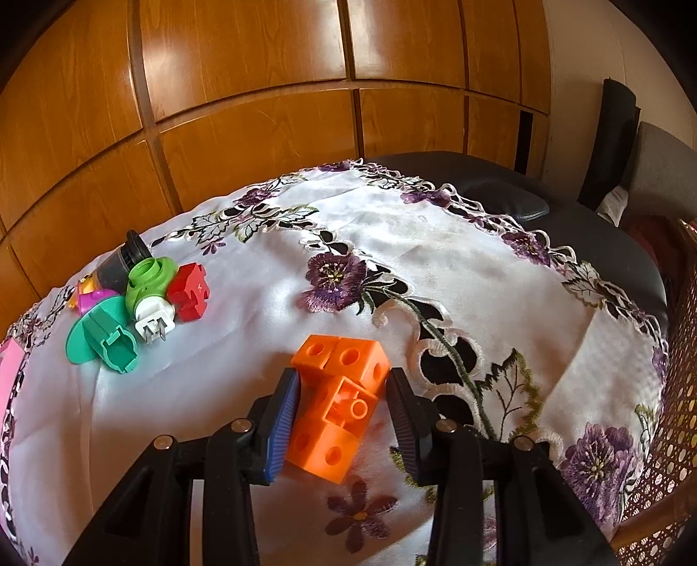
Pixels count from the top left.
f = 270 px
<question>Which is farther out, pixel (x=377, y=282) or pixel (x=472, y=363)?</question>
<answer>Pixel (x=377, y=282).</answer>
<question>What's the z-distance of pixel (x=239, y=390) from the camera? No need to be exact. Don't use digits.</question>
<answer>One hundred thirty millimetres.</answer>
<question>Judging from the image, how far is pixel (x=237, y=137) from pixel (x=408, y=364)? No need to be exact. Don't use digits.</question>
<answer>Four hundred fifty-three millimetres.</answer>
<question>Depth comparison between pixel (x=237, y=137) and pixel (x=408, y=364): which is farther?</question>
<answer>Pixel (x=237, y=137).</answer>
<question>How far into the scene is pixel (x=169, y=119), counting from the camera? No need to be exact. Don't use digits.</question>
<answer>Two hundred eighty-nine millimetres.</answer>
